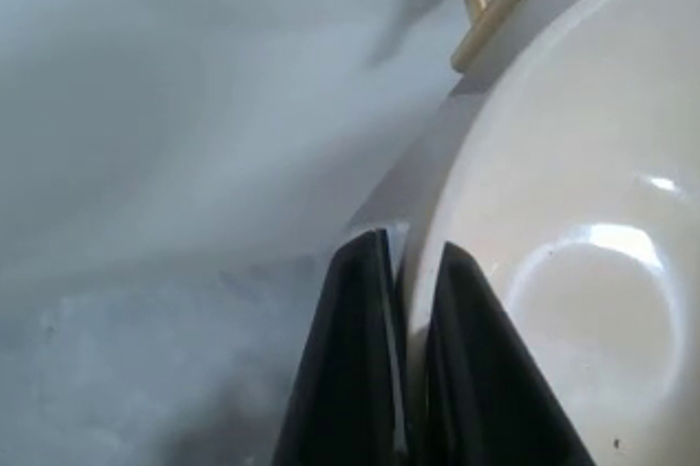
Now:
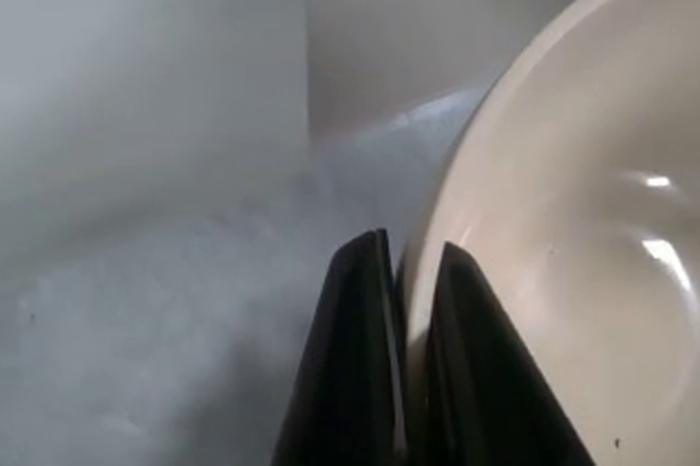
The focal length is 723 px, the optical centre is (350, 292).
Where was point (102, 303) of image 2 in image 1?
[115, 330]
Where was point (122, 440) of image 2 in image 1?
[107, 453]
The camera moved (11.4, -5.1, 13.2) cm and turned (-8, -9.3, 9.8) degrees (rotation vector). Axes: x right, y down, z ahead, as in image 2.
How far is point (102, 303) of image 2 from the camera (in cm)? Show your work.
Match in image 1: (115, 330)
Lens distortion: small
With the camera's turn undone = (115, 330) rotated by (8, 9.3, -9.8) degrees = (240, 258)
Disparity in x = 240 - 102 = 138 px
Pixels from centre = 240 - 350 = -110 px
Depth = (focal length · move right - pixels from centre · move ahead) / disparity = (723 · 11.4 - (-110) · 13.2) / 138 = (8242.2 - (-1452)) / 138 = 9694.2 / 138 = 70.2 cm
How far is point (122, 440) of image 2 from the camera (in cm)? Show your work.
Match in image 1: (107, 453)
Lens distortion: small
With the camera's turn undone = (107, 453) rotated by (8, 9.3, -9.8) degrees = (256, 373)
Disparity in x = 256 - 122 = 134 px
Pixels from centre = 256 - 350 = -94 px
Depth = (focal length · move right - pixels from centre · move ahead) / disparity = (723 · 11.4 - (-94) · 13.2) / 134 = (8242.2 - (-1240.8)) / 134 = 9483 / 134 = 70.8 cm
